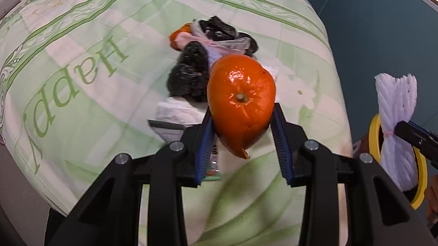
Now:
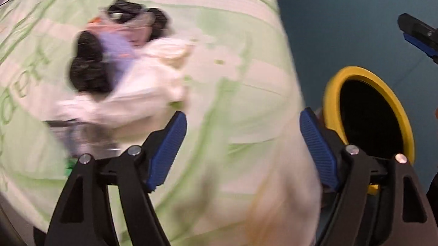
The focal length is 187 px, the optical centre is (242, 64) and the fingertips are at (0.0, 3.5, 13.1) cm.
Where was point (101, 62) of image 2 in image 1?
[208, 75]
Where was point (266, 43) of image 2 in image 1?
[330, 82]
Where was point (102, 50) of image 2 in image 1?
[209, 64]
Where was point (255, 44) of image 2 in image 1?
[323, 81]
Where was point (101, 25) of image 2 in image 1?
[196, 37]
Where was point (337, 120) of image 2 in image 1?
[379, 156]
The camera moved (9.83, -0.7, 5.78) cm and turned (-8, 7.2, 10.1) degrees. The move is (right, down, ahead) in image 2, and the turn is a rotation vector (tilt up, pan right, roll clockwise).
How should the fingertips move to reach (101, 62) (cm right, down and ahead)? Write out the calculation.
Same point in image 1: (208, 75)
Lens distortion: too large to triangulate
Depth by eye ≈ 17.7 cm
Right of the camera ≈ -16.9 cm
Down from the camera ≈ -0.2 cm
From the fingertips = (right, down, depth) − fingertips = (-16.9, -0.2, 17.7) − (0.0, 3.5, 13.1) = (-16.9, -3.7, 4.6) cm
Would the fingertips close on that exact spot? no
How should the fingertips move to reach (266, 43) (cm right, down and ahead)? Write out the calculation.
Same point in image 1: (330, 82)
Lens distortion: too large to triangulate
Depth by eye ≈ 33.9 cm
Right of the camera = (x − centre x) × depth ÷ focal length = (266 − 242) × 33.9 ÷ 187 = 4.4 cm
Down from the camera = (y − centre y) × depth ÷ focal length = (43 − 64) × 33.9 ÷ 187 = -3.8 cm
From the fingertips = (right, down, depth) − fingertips = (4.4, -3.8, 33.9) − (0.0, 3.5, 13.1) = (4.4, -7.3, 20.8) cm
Would the fingertips close on that exact spot? no
